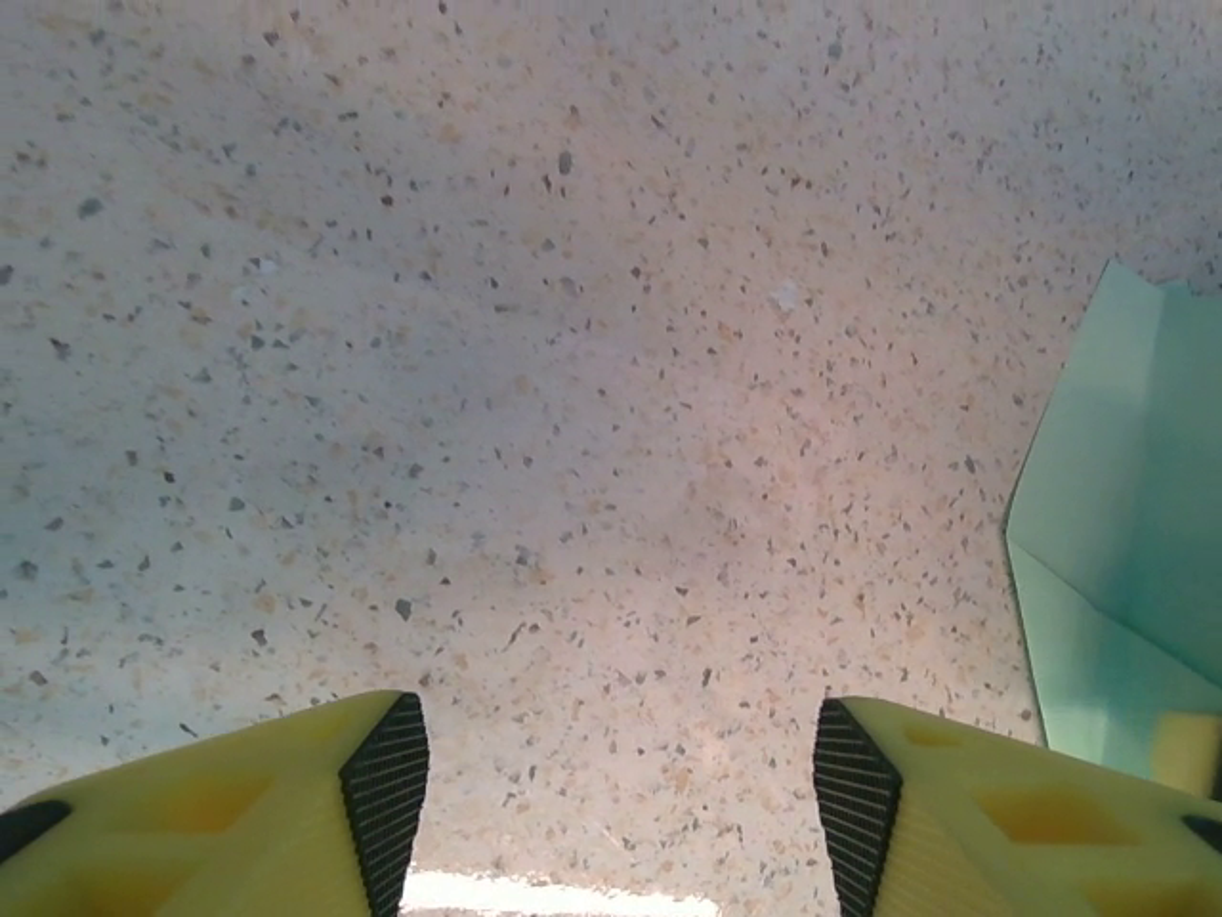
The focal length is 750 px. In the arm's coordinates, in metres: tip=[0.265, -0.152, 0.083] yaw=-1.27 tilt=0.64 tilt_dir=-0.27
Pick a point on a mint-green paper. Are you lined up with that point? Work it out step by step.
Mint-green paper: pixel (1114, 530)
Where the gripper would land if it went straight down: (496, 630)
Error right in the picture ≈ 0.190 m
Error up in the picture ≈ 0.019 m
Picture right, in the arm's axes = (cos(yaw), sin(yaw)) = (cos(-1.27), sin(-1.27)) = (0.296, -0.955)
Picture up, in the arm's axes = (-sin(yaw), cos(yaw)) = (0.955, 0.296)
Move = error right · picture right + error up · picture up = 0.190 · (0.296, -0.955) + 0.019 · (0.955, 0.296) = (0.074, -0.176) m
Target = tip + move = (0.265, -0.152) + (0.074, -0.176) = (0.339, -0.328) m
Distance to move = √(0.074² + (-0.176)²) = 0.191 m
Lined up (within 0.02 m)? 0.191 ≥ 0.02, so no
